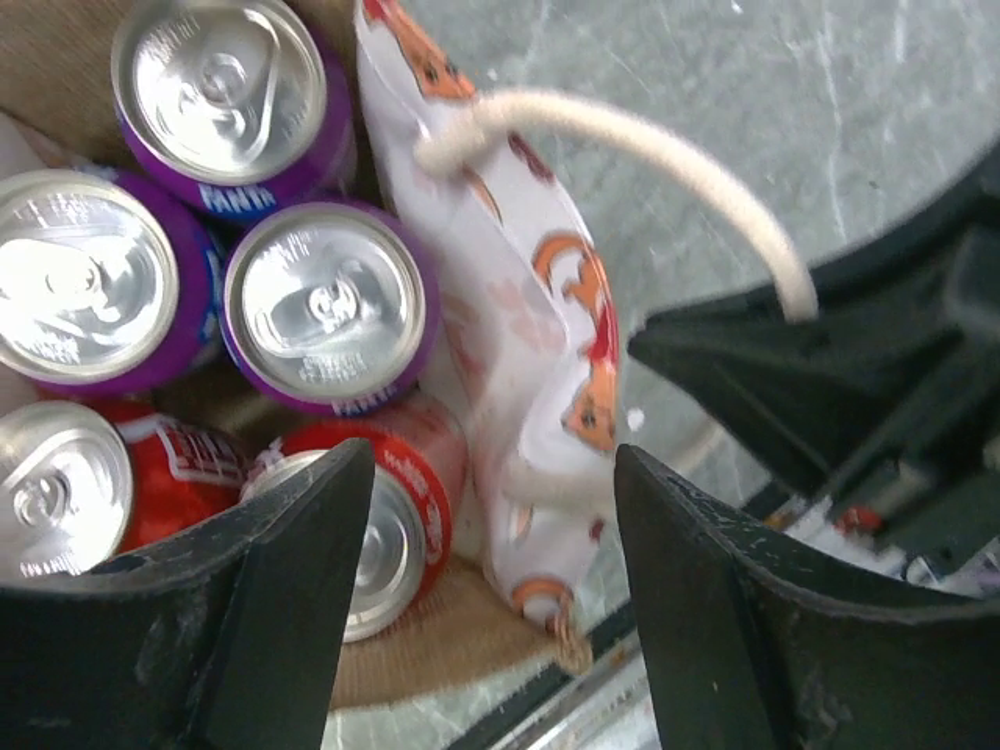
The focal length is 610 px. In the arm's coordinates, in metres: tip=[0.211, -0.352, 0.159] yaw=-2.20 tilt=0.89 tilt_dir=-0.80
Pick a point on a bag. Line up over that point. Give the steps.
Bag: pixel (539, 425)
Going straight down, the gripper lands at: (463, 431)
Error right in the image: about 0.016 m
Error up in the image: about 0.005 m
Image right, in the arm's axes = (cos(yaw), sin(yaw)) = (cos(-2.20), sin(-2.20)) = (-0.589, -0.808)
Image up, in the arm's axes = (-sin(yaw), cos(yaw)) = (0.808, -0.589)
Move = error right * image right + error up * image up = 0.016 * (-0.589, -0.808) + 0.005 * (0.808, -0.589) = (-0.005, -0.016) m
New position = tip + move = (0.211, -0.352) + (-0.005, -0.016) = (0.206, -0.368) m
Distance to move = sqrt((-0.005)^2 + (-0.016)^2) = 0.017 m
Lined up to begin with (within 0.02 m)? 0.017 < 0.02, so yes
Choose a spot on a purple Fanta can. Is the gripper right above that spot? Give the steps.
Purple Fanta can: pixel (230, 97)
Going straight down, the gripper lands at: (463, 431)
Error right in the image: about -0.069 m
Error up in the image: about 0.093 m
Image right, in the arm's axes = (cos(yaw), sin(yaw)) = (cos(-2.20), sin(-2.20)) = (-0.589, -0.808)
Image up, in the arm's axes = (-sin(yaw), cos(yaw)) = (0.808, -0.589)
Move = error right * image right + error up * image up = -0.069 * (-0.589, -0.808) + 0.093 * (0.808, -0.589) = (0.116, 0.001) m
New position = tip + move = (0.211, -0.352) + (0.116, 0.001) = (0.327, -0.351) m
Distance to move = sqrt(0.116^2 + 0.001^2) = 0.116 m
Lined up (within 0.02 m)? 0.116 >= 0.02, so no
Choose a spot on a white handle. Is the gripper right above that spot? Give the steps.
White handle: pixel (485, 124)
Going straight down, the gripper lands at: (463, 431)
Error right in the image: about -0.004 m
Error up in the image: about 0.081 m
Image right, in the arm's axes = (cos(yaw), sin(yaw)) = (cos(-2.20), sin(-2.20)) = (-0.589, -0.808)
Image up, in the arm's axes = (-sin(yaw), cos(yaw)) = (0.808, -0.589)
Move = error right * image right + error up * image up = -0.004 * (-0.589, -0.808) + 0.081 * (0.808, -0.589) = (0.068, -0.044) m
New position = tip + move = (0.211, -0.352) + (0.068, -0.044) = (0.279, -0.396) m
Distance to move = sqrt(0.068^2 + (-0.044)^2) = 0.081 m
Lined up (within 0.02 m)? 0.081 >= 0.02, so no
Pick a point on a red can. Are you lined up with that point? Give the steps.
Red can: pixel (414, 436)
Going straight down, the gripper lands at: (463, 431)
Error right in the image: about -0.019 m
Error up in the image: about 0.001 m
Image right, in the arm's axes = (cos(yaw), sin(yaw)) = (cos(-2.20), sin(-2.20)) = (-0.589, -0.808)
Image up, in the arm's axes = (-sin(yaw), cos(yaw)) = (0.808, -0.589)
Move = error right * image right + error up * image up = -0.019 * (-0.589, -0.808) + 0.001 * (0.808, -0.589) = (0.012, 0.015) m
New position = tip + move = (0.211, -0.352) + (0.012, 0.015) = (0.223, -0.337) m
Distance to move = sqrt(0.012^2 + 0.015^2) = 0.019 m
Lined up (within 0.02 m)? 0.019 < 0.02, so yes
